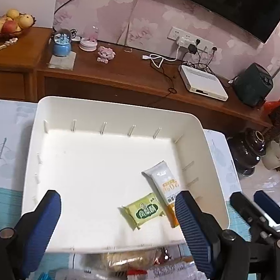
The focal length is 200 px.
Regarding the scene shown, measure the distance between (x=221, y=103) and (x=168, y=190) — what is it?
3.595 ft

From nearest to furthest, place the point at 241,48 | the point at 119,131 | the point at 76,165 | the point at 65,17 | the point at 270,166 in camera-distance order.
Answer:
the point at 76,165 → the point at 119,131 → the point at 65,17 → the point at 241,48 → the point at 270,166

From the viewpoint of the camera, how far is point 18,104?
1.255 feet

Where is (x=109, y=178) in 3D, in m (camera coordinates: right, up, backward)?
(-0.055, -0.072, -0.366)

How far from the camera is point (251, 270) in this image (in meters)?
0.07

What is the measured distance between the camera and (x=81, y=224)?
0.985 feet

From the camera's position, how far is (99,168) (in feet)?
1.22

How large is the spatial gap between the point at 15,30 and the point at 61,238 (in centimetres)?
92.6

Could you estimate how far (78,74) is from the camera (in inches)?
36.68

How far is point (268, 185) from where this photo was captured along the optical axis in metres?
1.63

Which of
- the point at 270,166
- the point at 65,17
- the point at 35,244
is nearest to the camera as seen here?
the point at 35,244

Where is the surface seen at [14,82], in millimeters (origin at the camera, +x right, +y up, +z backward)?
(-560, 266, -760)

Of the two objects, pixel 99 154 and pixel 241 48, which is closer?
pixel 99 154

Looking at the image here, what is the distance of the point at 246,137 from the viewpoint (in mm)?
1358

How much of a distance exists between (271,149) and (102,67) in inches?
67.42

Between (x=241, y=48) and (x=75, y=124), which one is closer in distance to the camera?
(x=75, y=124)

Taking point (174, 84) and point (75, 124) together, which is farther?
point (174, 84)

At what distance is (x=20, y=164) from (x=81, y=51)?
0.94m

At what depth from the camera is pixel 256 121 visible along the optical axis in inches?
54.63

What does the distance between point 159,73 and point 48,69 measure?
64.9cm

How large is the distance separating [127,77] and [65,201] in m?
0.86

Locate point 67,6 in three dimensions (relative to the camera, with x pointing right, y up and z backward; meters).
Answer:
(-0.400, 0.797, -0.949)

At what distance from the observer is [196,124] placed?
1.351ft
